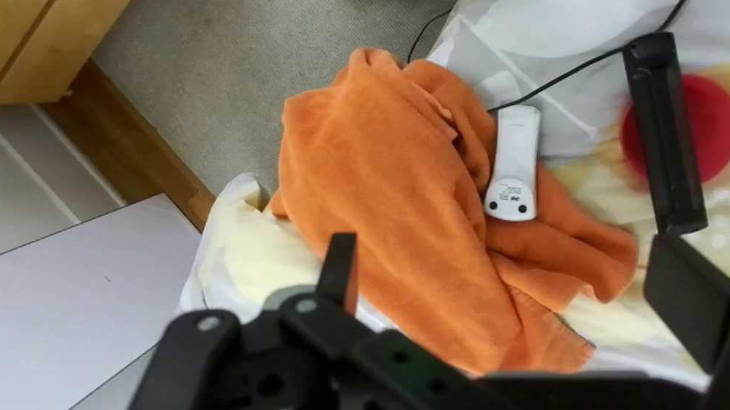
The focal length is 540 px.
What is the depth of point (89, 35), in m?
1.424
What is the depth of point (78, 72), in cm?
151.3
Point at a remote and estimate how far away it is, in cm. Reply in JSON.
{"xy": [514, 158], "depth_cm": 61.2}
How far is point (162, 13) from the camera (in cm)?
146.7
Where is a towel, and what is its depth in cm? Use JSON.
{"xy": [395, 179], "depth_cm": 59.7}
